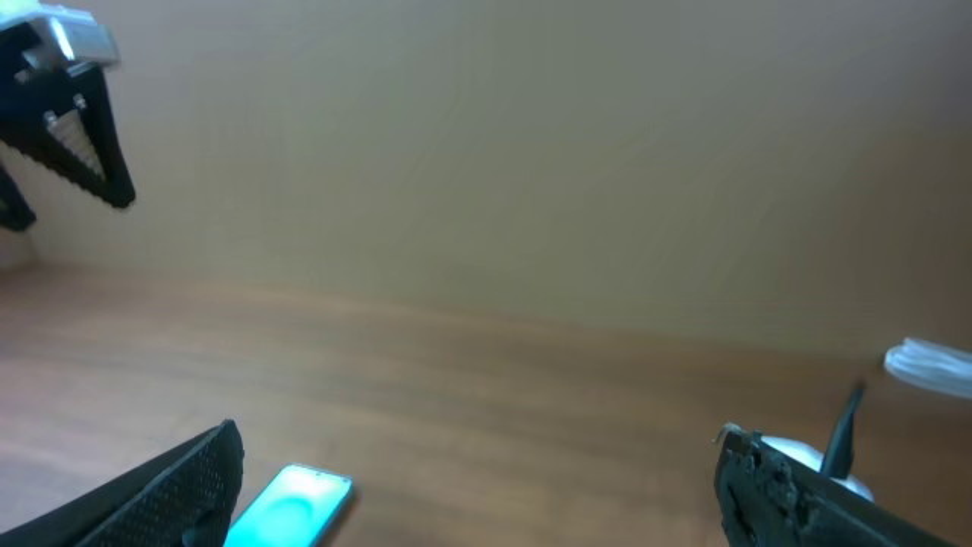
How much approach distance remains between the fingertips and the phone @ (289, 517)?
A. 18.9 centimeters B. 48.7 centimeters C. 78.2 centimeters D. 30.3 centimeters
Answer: A.
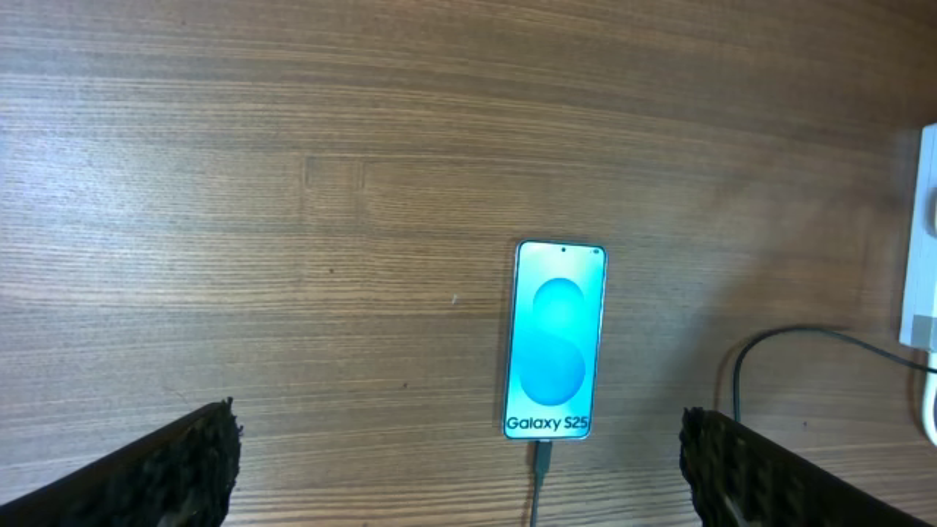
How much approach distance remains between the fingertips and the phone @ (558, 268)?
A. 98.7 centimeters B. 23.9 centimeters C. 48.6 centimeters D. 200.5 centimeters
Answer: B.
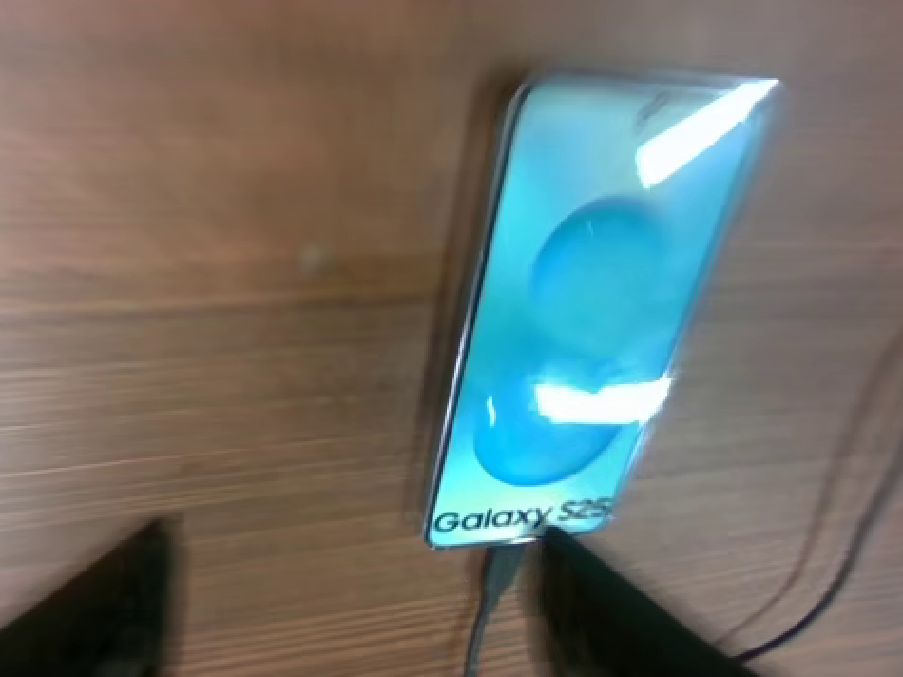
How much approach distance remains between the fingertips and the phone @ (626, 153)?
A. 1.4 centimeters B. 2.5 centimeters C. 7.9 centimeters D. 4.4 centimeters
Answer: C.
